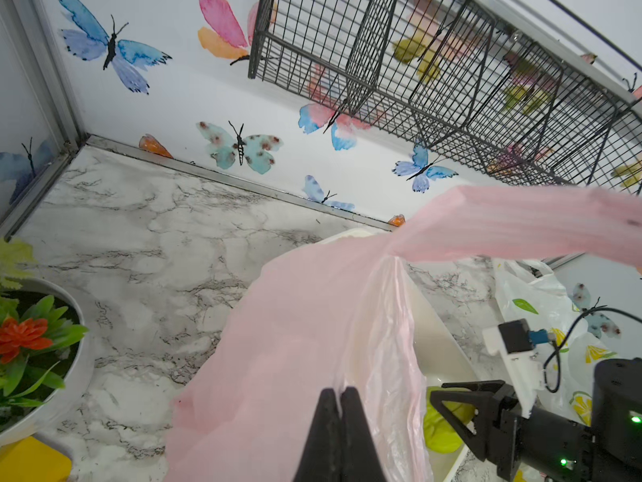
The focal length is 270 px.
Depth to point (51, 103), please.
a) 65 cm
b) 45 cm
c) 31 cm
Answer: b
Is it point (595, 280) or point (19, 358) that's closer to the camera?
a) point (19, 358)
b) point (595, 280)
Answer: a
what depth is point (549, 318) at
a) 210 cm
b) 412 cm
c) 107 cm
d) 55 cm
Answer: d
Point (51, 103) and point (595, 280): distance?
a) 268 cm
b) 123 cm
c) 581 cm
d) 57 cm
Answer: b
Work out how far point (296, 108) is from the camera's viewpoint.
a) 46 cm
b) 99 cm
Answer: a
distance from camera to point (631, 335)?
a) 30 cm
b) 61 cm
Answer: b
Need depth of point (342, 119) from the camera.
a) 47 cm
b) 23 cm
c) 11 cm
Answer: a
